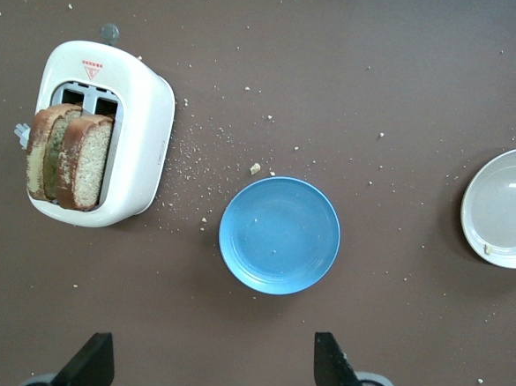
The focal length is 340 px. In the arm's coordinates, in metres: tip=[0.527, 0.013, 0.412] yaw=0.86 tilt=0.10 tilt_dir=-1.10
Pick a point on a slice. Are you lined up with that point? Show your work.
Slice: pixel (81, 160)
Going straight down, the gripper lands at: (239, 205)
Gap right in the image ≈ -0.154 m
Gap up in the image ≈ 0.081 m
Image right, in the arm's axes = (cos(yaw), sin(yaw)) = (cos(0.86), sin(0.86)) = (0.652, 0.758)
Image up, in the arm's axes = (-sin(yaw), cos(yaw)) = (-0.758, 0.652)
Move = gap right × image right + gap up × image up = -0.154 × (0.652, 0.758) + 0.081 × (-0.758, 0.652) = (-0.162, -0.064) m
New position = tip + move = (0.527, 0.013) + (-0.162, -0.064) = (0.365, -0.051) m
Distance to move = √((-0.162)² + (-0.064)²) = 0.174 m
Lined up (within 0.02 m)? 0.174 ≥ 0.02, so no
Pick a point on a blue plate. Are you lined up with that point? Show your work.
Blue plate: pixel (280, 225)
Going straight down, the gripper lands at: (239, 205)
Gap right in the image ≈ 0.067 m
Gap up in the image ≈ -0.036 m
Image right, in the arm's axes = (cos(yaw), sin(yaw)) = (cos(0.86), sin(0.86)) = (0.652, 0.758)
Image up, in the arm's axes = (-sin(yaw), cos(yaw)) = (-0.758, 0.652)
Move = gap right × image right + gap up × image up = 0.067 × (0.652, 0.758) + (-0.036) × (-0.758, 0.652) = (0.071, 0.027) m
New position = tip + move = (0.527, 0.013) + (0.071, 0.027) = (0.598, 0.040) m
Distance to move = √(0.071² + 0.027²) = 0.076 m
Lined up (within 0.02 m)? 0.076 ≥ 0.02, so no
